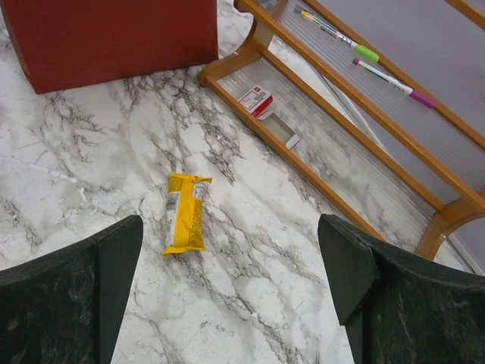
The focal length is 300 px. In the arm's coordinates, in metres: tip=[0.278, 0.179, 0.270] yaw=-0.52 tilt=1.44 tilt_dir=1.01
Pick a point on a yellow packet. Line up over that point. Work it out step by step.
Yellow packet: at (187, 189)
Going straight down, the gripper lands at: (171, 307)
Gap right in the picture ≈ 0.002 m
Gap up in the picture ≈ 0.147 m
Picture right, in the arm's axes = (cos(yaw), sin(yaw)) = (cos(-0.52), sin(-0.52)) = (0.868, -0.497)
Picture up, in the arm's axes = (-sin(yaw), cos(yaw)) = (0.497, 0.868)
Move = gap right · picture right + gap up · picture up = 0.002 · (0.868, -0.497) + 0.147 · (0.497, 0.868) = (0.075, 0.127) m
Goal = tip + move = (0.278, 0.179) + (0.075, 0.127) = (0.353, 0.306) m
Distance to move = √(0.075² + 0.127²) = 0.147 m
Lined up before moving (within 0.02 m)? 0.147 ≥ 0.02, so no
